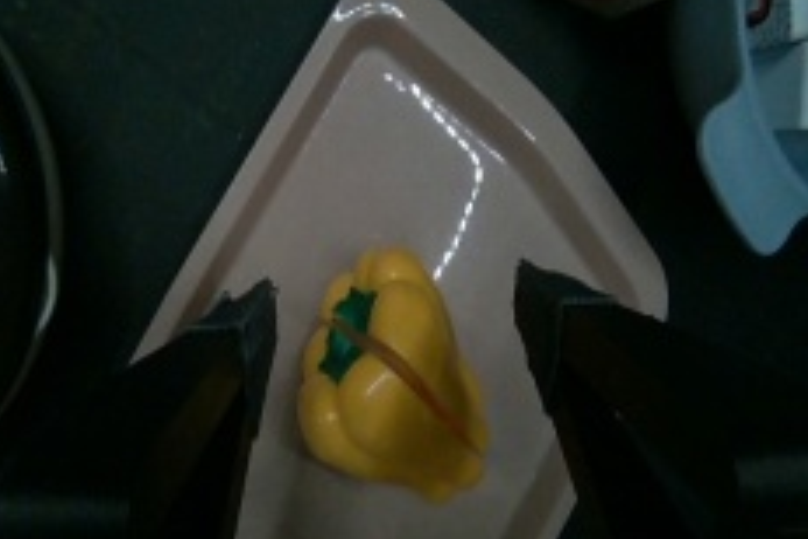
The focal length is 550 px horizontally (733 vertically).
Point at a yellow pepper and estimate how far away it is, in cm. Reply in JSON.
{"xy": [386, 390], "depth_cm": 15.8}
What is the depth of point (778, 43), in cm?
18.0
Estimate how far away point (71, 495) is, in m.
0.070
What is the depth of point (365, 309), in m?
0.168
